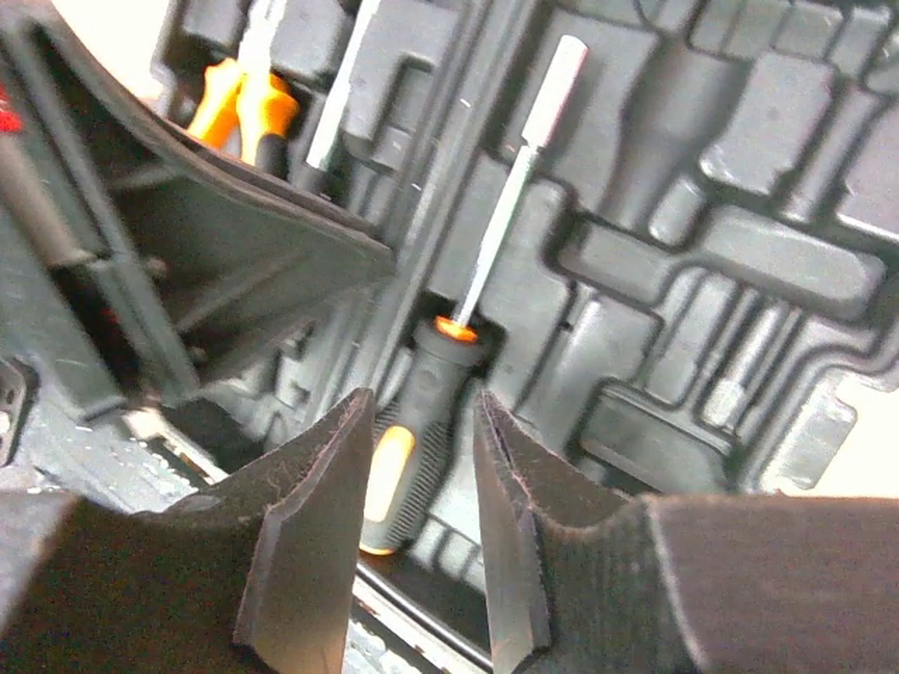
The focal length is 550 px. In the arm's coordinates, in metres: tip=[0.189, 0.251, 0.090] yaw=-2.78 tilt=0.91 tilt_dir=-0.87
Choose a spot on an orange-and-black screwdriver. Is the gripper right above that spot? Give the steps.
Orange-and-black screwdriver: at (410, 462)
Spot straight below the gripper: (485, 383)
Error right in the image ≈ -0.025 m
Error up in the image ≈ -0.030 m
Image right, in the arm's axes = (cos(yaw), sin(yaw)) = (cos(-2.78), sin(-2.78)) = (-0.935, -0.354)
Image up, in the arm's axes = (-sin(yaw), cos(yaw)) = (0.354, -0.935)
Move = error right × image right + error up × image up = -0.025 × (-0.935, -0.354) + (-0.030) × (0.354, -0.935) = (0.013, 0.037) m
Goal = tip + move = (0.189, 0.251) + (0.013, 0.037) = (0.202, 0.288) m
Distance to move = √(0.013² + 0.037²) = 0.039 m
Lined up (within 0.02 m)? 0.039 ≥ 0.02, so no
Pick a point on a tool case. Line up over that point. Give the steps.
Tool case: at (688, 309)
Spot straight below the gripper: (485, 383)
Error right in the image ≈ 0.067 m
Error up in the image ≈ 0.026 m
Image right, in the arm's axes = (cos(yaw), sin(yaw)) = (cos(-2.78), sin(-2.78)) = (-0.935, -0.354)
Image up, in the arm's axes = (-sin(yaw), cos(yaw)) = (0.354, -0.935)
Move = error right × image right + error up × image up = 0.067 × (-0.935, -0.354) + 0.026 × (0.354, -0.935) = (-0.053, -0.048) m
Goal = tip + move = (0.189, 0.251) + (-0.053, -0.048) = (0.136, 0.203) m
Distance to move = √((-0.053)² + (-0.048)²) = 0.072 m
Lined up to begin with (within 0.02 m)? 0.072 ≥ 0.02, so no
